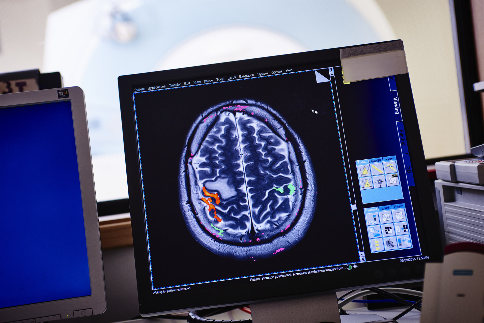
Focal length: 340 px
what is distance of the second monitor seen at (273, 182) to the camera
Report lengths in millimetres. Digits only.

480

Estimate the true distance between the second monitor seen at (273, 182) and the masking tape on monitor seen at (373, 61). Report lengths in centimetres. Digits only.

22.6

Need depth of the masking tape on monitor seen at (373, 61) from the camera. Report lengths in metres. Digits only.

0.492

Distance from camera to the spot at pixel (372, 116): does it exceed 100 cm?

no

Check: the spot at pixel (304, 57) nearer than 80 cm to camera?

yes

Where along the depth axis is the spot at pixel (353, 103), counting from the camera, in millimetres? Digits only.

484

